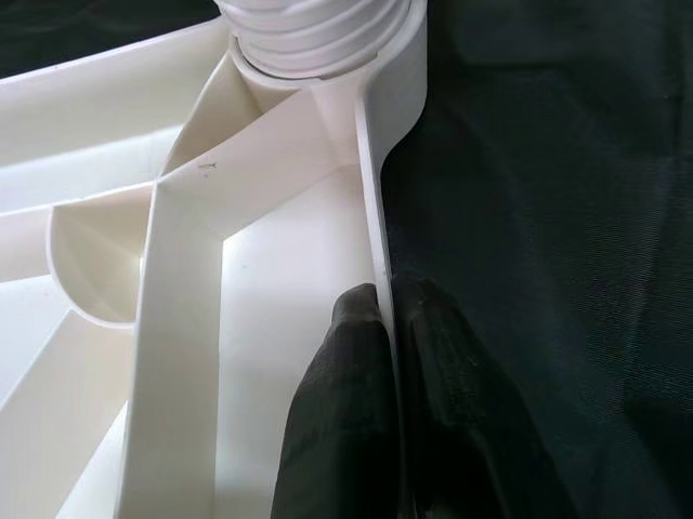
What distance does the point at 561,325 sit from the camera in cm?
12.0

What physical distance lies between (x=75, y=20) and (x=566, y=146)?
210mm

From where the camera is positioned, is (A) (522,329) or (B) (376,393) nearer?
(B) (376,393)

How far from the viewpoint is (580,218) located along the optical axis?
0.426 feet

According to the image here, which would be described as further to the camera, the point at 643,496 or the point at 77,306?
the point at 77,306

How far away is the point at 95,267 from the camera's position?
141 millimetres

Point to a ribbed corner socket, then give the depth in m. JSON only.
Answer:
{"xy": [324, 31], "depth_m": 0.106}

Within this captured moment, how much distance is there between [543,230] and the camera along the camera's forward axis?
0.130 metres

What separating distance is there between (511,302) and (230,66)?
0.380 ft

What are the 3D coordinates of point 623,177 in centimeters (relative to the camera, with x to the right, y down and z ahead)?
(8.4, -2.5, 13.3)

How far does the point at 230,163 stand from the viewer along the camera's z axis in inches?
5.45

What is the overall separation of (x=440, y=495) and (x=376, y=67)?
103 mm

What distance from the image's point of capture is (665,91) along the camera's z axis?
0.467 feet

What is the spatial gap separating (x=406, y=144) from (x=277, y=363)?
0.084 metres

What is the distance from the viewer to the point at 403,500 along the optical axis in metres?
0.065

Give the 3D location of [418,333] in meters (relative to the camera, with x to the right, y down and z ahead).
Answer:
(0.011, 0.012, 0.069)

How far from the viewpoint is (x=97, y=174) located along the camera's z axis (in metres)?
0.184

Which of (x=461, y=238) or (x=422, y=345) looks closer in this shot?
(x=422, y=345)
